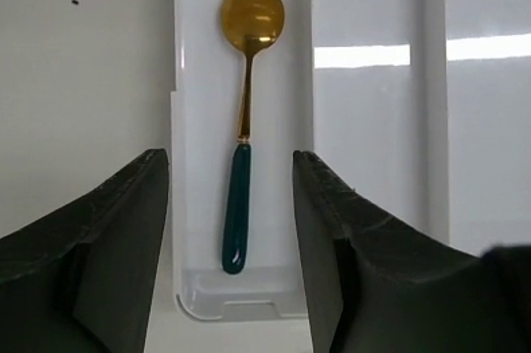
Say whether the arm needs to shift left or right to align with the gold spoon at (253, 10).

Right

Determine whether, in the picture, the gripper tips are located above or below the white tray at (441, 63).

Below

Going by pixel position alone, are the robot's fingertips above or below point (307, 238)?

Above

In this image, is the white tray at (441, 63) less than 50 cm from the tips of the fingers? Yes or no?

Yes

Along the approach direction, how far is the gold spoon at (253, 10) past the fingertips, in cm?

17.0 cm

